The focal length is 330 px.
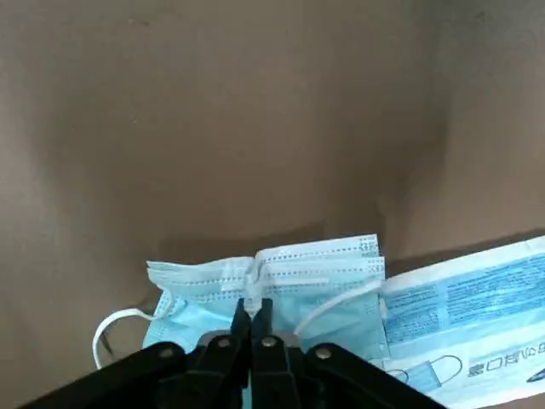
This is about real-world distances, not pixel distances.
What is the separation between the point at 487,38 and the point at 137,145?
0.538 feet

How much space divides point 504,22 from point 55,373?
29.9 cm

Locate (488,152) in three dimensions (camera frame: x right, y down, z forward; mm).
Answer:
(111, -30, 169)

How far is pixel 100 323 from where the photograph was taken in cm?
18.5

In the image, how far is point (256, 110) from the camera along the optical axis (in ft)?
0.485

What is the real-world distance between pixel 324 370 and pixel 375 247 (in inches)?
3.50

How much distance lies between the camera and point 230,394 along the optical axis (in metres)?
0.101

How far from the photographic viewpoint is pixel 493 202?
0.182 m

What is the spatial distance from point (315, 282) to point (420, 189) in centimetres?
7.4

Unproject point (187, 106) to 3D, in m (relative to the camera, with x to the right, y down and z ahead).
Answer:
(-0.038, -0.045, 0.144)

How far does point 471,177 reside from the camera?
0.571ft

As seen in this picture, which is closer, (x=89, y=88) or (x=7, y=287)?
(x=89, y=88)

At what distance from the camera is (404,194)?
0.570ft

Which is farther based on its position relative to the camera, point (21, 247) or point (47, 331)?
point (47, 331)

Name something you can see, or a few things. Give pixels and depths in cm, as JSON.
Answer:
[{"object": "used mask", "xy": [341, 298], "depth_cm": 17.1}]

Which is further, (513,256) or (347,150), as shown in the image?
(513,256)

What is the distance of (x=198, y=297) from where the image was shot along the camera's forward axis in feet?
0.528

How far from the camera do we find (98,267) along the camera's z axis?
0.170m
